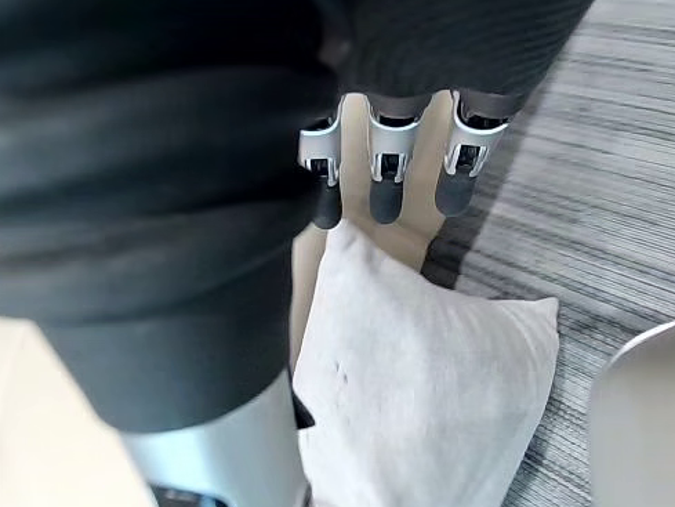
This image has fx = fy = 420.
[request] Along the viewing direction, how far away is the surface at <431, 435> (mm)? No need to be exact.
[reply] 337 millimeters.
[request] Is the surface at <32, 155> nearer to the point the photo was taken from than the cushion at <425, 405>? Reply YES or NO.
[reply] YES.
[request] Is the surface at <123, 424> at less than 40 millimeters from the camera? Reply YES or NO.
[reply] NO.
[request] How far are the surface at <354, 279> and the cushion at <425, 405> from each other (mm)? No need to be exact.
[reply] 118 millimeters.
[request] From the camera, how far is the surface at <442, 321> (mm)? No need to be exact.
[reply] 352 millimeters.
[request] Camera distance of the surface at <398, 310> (mm)? No need to be exact.
[reply] 333 millimeters.
[request] Give me the depth of the surface at <354, 279>. (Unit: mm) No need to be exact.
[reply] 327 millimeters.
